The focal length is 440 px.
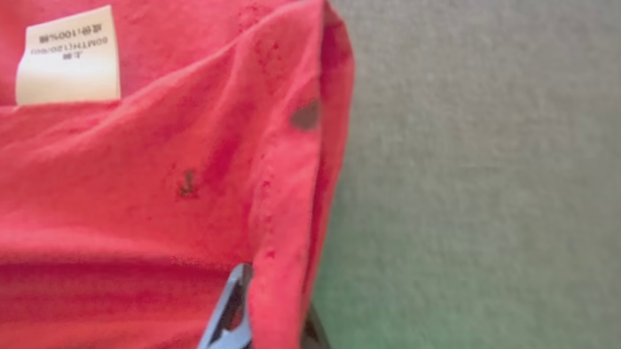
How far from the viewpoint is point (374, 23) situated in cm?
15.1

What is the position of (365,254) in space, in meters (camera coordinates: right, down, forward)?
(0.014, 0.021, 0.115)

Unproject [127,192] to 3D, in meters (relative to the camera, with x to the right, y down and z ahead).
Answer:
(-0.046, 0.004, 0.106)

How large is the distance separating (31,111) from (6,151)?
0.042 ft

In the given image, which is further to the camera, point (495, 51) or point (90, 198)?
point (495, 51)

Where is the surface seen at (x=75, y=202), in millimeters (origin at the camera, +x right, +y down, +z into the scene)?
(-59, 7, 105)

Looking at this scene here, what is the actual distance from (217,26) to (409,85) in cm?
6.0

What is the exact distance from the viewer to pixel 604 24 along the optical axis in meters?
0.158

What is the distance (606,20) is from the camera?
15.9 centimetres

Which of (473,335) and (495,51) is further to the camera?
(495,51)

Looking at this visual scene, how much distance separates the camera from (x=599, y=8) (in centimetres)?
16.2

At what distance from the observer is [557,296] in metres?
0.115

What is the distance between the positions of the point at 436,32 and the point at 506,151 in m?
0.045

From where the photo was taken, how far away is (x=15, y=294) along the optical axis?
0.321 feet

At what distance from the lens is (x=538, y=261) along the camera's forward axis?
11.8 cm

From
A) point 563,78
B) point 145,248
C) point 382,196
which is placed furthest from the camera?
point 563,78

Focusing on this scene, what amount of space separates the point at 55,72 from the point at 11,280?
57mm

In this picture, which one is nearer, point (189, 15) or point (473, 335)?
point (473, 335)

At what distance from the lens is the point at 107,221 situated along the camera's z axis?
105mm

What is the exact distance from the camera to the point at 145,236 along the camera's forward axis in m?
0.105

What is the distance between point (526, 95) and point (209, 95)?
94 mm

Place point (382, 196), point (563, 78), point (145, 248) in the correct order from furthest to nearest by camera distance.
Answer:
point (563, 78) > point (382, 196) > point (145, 248)

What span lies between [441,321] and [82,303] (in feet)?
0.294
